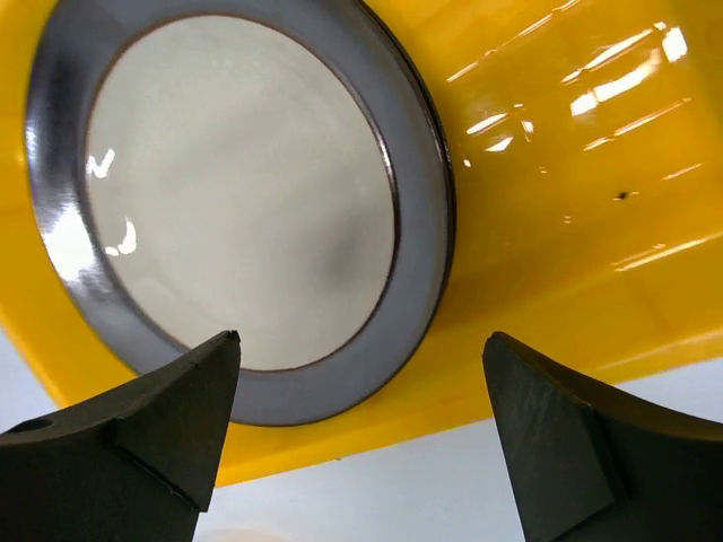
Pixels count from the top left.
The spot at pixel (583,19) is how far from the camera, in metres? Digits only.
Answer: 0.165
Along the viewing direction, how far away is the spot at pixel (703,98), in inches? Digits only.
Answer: 6.3
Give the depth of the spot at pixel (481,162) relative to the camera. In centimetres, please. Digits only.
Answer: 19.4
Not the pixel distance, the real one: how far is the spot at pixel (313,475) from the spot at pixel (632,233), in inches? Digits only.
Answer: 9.5
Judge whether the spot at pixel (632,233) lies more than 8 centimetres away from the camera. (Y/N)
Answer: Y.
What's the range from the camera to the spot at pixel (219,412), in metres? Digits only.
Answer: 0.128
